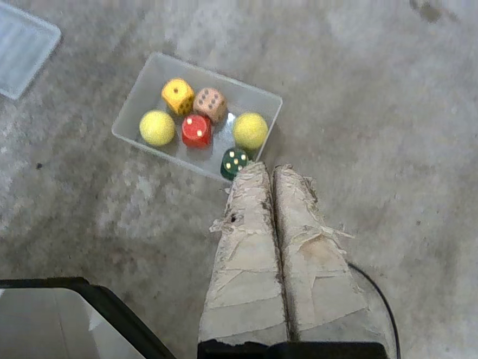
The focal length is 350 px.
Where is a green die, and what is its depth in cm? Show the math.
Pixel: (233, 161)
Endpoints: (221, 174), (244, 150)
Apparent size = sqrt((244 - 221)**2 + (174 - 150)**2) = 33 px
Actual size ~ 5.8 cm
Depth = focal length * actual size / apparent size = 350 * 5.8 / 33 = 61.5 cm
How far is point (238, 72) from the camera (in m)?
0.709
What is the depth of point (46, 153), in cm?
69.7
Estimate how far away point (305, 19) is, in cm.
72.7
